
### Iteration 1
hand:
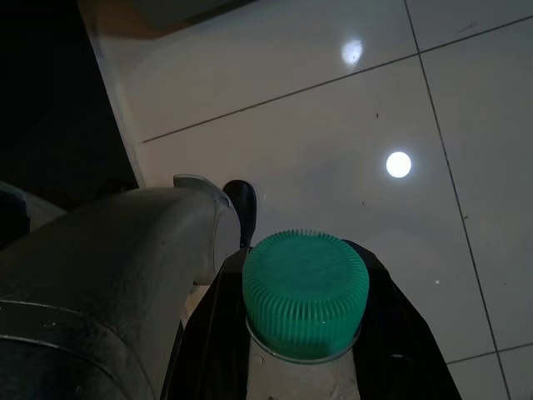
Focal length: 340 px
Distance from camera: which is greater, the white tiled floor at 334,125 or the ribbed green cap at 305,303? the white tiled floor
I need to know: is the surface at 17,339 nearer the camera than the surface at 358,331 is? no

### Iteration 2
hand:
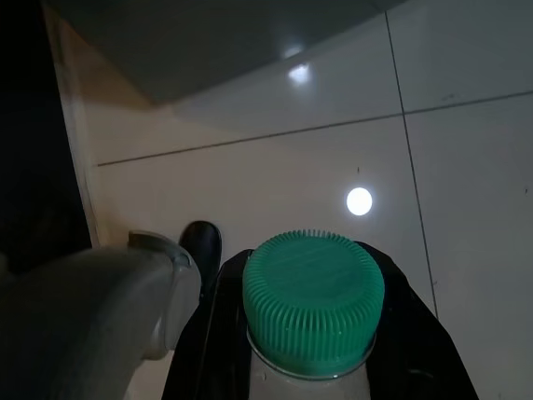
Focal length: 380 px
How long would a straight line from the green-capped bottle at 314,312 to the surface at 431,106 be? 68.2 cm
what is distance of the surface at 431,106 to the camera 65.8 cm
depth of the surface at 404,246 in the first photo 63.1 cm
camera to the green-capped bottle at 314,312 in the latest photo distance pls 6.5 cm
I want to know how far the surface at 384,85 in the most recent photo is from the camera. 65.2 cm
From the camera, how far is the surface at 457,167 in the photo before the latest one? 60.6 cm
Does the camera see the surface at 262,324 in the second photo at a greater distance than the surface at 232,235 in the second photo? no
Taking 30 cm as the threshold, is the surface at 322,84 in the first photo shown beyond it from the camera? yes
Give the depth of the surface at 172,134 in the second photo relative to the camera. 63.3 cm
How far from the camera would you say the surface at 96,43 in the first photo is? 63.5 cm
